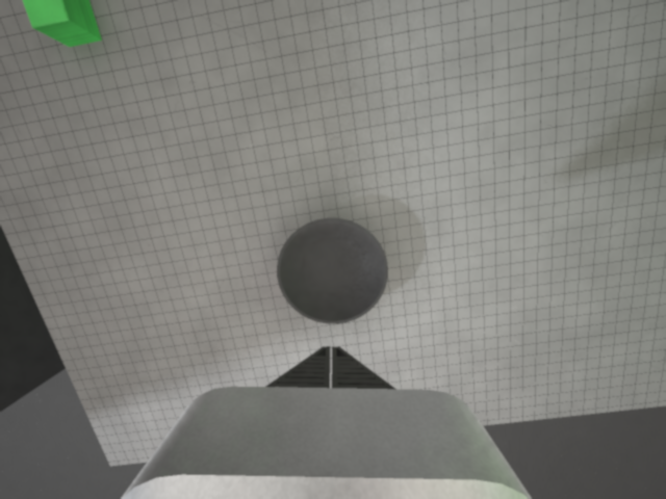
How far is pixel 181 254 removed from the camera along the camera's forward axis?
273 mm

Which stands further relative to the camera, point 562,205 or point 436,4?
point 562,205

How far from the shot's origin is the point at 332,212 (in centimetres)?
26.0

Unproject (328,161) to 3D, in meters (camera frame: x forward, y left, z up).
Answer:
(0.249, 0.004, 0.083)

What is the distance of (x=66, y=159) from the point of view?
253mm

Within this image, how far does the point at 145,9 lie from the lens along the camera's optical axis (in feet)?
0.732

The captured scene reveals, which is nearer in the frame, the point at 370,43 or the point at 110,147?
the point at 370,43

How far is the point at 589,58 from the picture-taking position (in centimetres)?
22.5

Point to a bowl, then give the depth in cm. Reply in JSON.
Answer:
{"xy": [332, 270], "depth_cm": 27.0}

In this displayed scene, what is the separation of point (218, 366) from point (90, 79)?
30.8 cm

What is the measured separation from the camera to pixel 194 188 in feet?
0.844

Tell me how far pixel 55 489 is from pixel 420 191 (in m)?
2.356

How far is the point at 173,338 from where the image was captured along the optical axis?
297 mm

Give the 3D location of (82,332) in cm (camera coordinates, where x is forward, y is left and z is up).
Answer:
(29.7, 28.3, -9.3)

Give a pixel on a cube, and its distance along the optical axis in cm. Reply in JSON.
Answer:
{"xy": [63, 20], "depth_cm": 20.0}

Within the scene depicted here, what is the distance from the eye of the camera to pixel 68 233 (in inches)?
10.65

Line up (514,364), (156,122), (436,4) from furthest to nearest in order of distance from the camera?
(514,364)
(156,122)
(436,4)

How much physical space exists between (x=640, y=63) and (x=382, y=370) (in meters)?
0.370

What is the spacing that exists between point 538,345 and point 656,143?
0.219 meters
